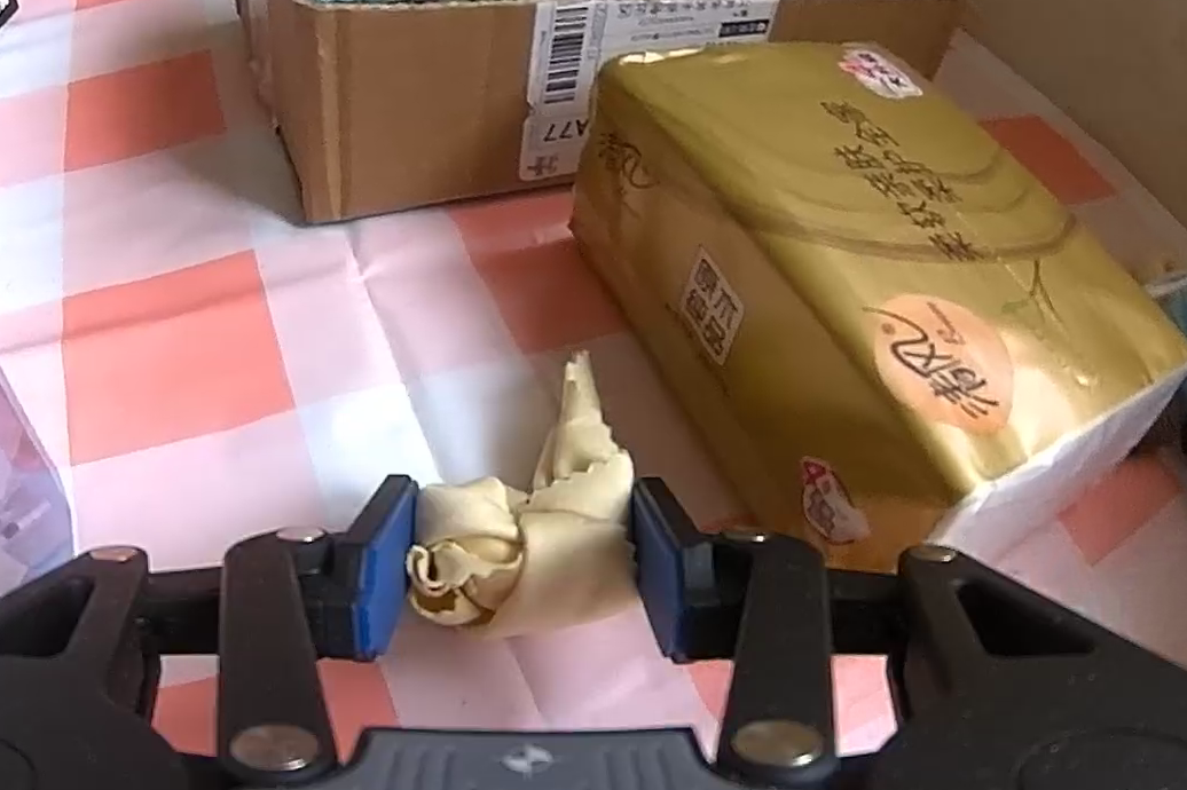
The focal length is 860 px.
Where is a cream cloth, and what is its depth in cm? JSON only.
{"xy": [501, 561], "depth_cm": 13.9}
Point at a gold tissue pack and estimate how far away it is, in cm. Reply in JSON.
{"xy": [895, 338], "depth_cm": 14.4}
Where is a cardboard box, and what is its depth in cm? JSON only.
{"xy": [399, 105], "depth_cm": 21.4}
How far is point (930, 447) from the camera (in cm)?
13.1
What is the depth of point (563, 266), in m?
0.237
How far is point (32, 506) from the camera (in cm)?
14.7
